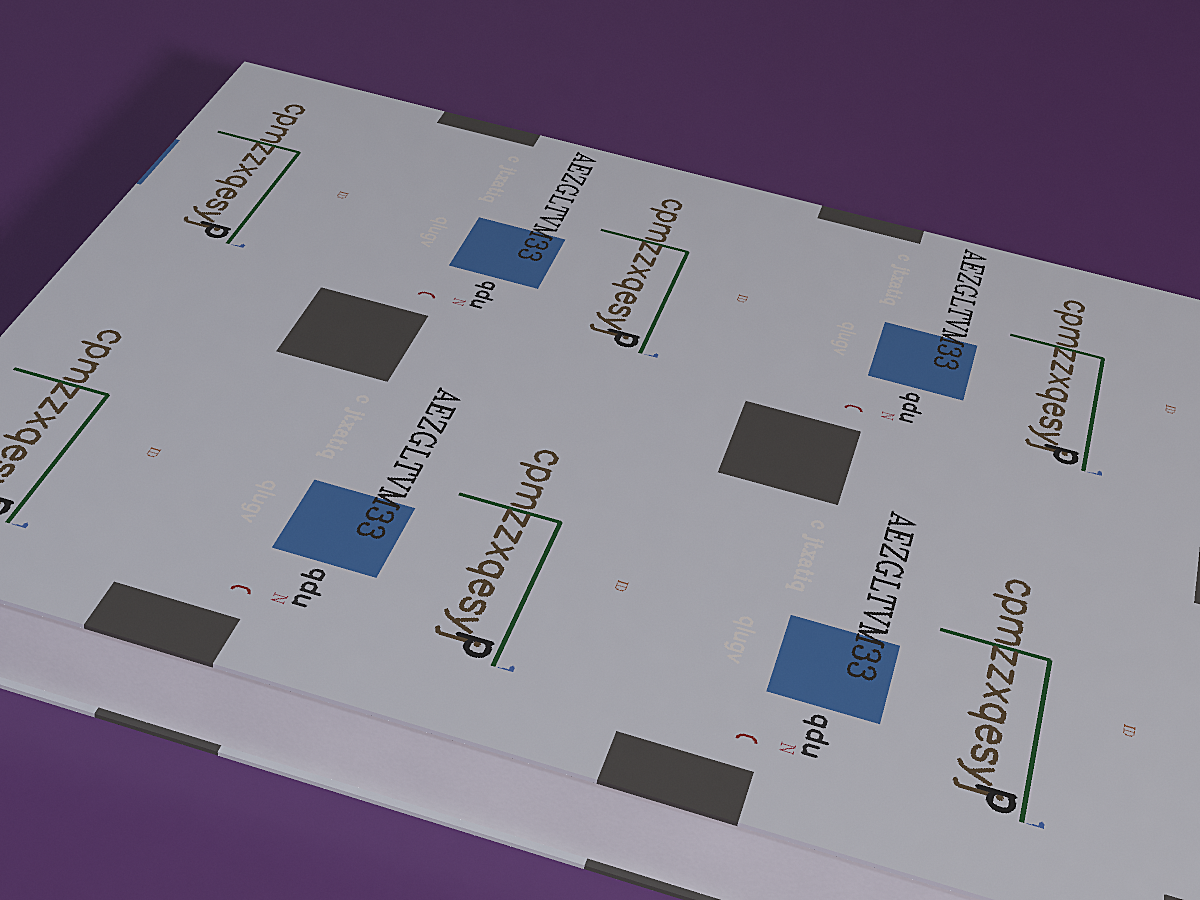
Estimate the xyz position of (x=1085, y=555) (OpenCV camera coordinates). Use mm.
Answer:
(87, 19, 354)

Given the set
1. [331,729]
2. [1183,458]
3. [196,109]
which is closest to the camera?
[331,729]

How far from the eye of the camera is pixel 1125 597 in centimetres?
34.7

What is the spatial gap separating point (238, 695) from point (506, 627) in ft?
0.148

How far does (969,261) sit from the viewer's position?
1.374 feet

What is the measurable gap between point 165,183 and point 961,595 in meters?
0.187

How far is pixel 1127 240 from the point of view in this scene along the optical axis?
18.57 inches

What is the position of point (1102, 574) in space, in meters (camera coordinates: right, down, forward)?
(0.090, 0.022, 0.351)

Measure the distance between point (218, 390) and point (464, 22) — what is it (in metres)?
0.187

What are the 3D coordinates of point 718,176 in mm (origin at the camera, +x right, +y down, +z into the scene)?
(29, -66, 475)

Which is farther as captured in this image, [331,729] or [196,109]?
[196,109]

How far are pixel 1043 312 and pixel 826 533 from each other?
0.087 meters

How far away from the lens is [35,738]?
330 mm

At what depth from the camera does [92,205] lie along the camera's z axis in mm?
443

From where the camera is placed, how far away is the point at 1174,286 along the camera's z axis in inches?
18.09

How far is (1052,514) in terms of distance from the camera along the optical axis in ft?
1.186

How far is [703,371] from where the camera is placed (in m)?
0.383

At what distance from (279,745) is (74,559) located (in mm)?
47

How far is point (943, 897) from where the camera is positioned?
30.1cm

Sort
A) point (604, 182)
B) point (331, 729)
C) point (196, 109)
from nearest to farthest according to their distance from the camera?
1. point (331, 729)
2. point (604, 182)
3. point (196, 109)

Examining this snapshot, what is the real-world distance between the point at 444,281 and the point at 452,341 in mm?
19

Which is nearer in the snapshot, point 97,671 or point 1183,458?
point 97,671
